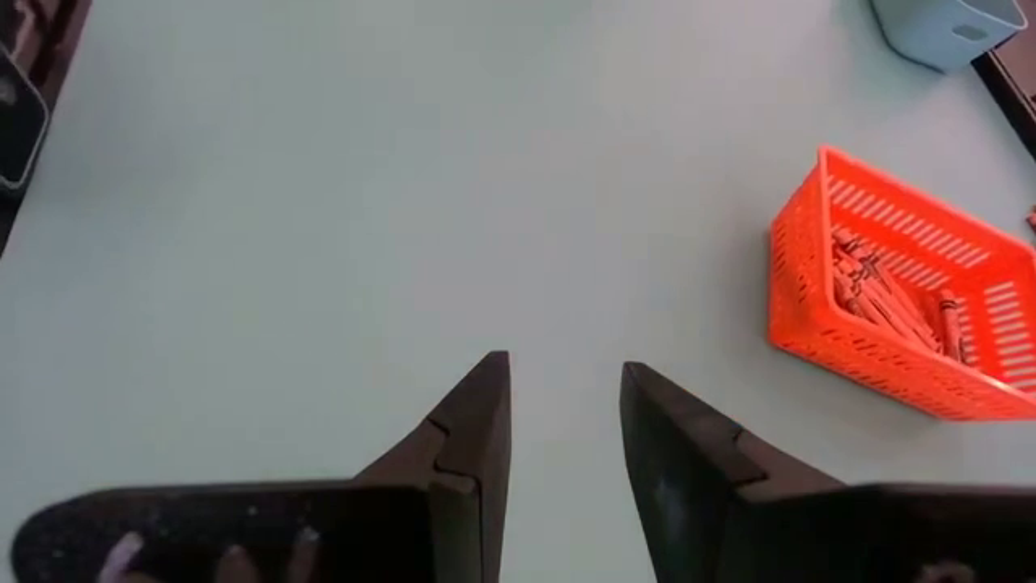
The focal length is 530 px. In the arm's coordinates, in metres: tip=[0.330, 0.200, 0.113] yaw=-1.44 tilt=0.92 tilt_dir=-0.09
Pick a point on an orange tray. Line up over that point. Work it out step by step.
Orange tray: at (944, 251)
Where the gripper would land: (466, 485)
Gap right in the picture ~ 0.277 m
Gap up in the picture ~ 0.141 m
Picture right, in the arm's axes = (cos(yaw), sin(yaw)) = (cos(-1.44), sin(-1.44)) = (0.130, -0.991)
Picture up, in the arm's axes = (-sin(yaw), cos(yaw)) = (0.991, 0.130)
Move = gap right * picture right + gap up * picture up = 0.277 * (0.130, -0.991) + 0.141 * (0.991, 0.130) = (0.176, -0.256) m
New position = tip + move = (0.330, 0.200) + (0.176, -0.256) = (0.506, -0.056) m
Length of the move = sqrt(0.176**2 + (-0.256)**2) = 0.311 m
Already lined up (within 0.02 m)? 0.311 >= 0.02, so no
